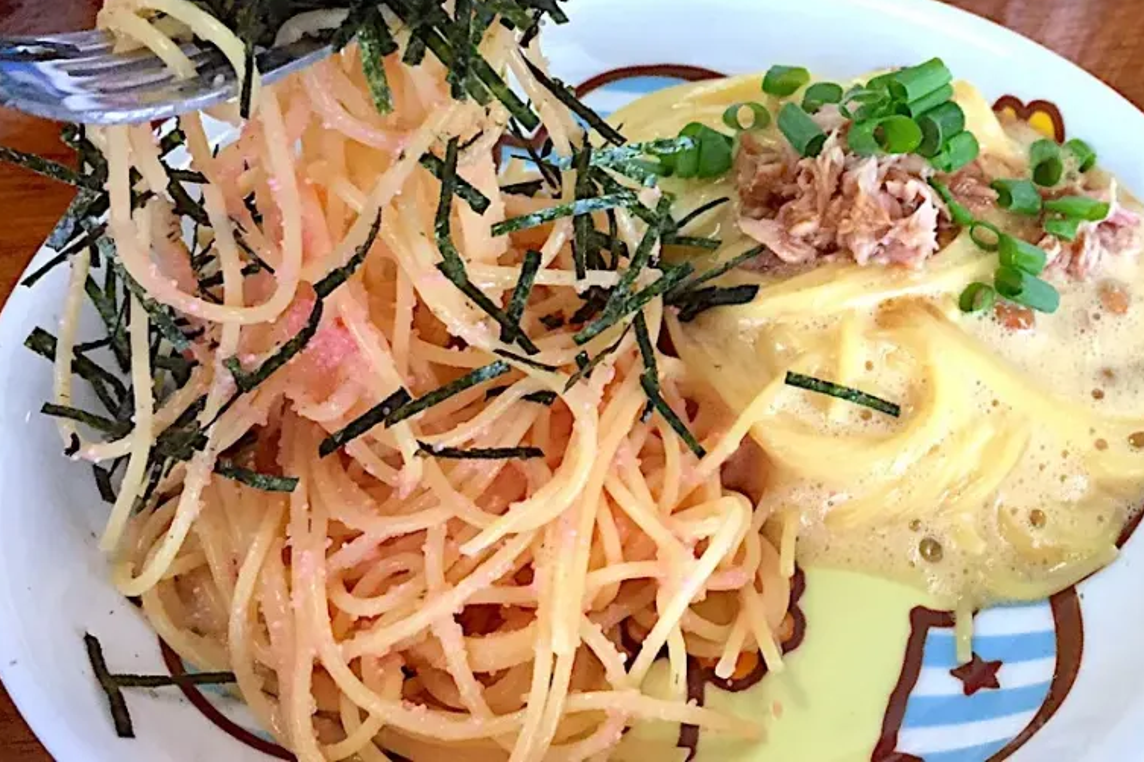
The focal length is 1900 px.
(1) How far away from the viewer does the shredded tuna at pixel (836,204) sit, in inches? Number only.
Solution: 13.9
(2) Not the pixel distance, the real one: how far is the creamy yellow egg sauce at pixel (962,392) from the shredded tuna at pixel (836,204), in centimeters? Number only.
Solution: 4.2
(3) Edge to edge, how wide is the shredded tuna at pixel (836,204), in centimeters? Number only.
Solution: 3.7
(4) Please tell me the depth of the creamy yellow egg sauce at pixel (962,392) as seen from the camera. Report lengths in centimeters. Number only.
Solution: 34.8
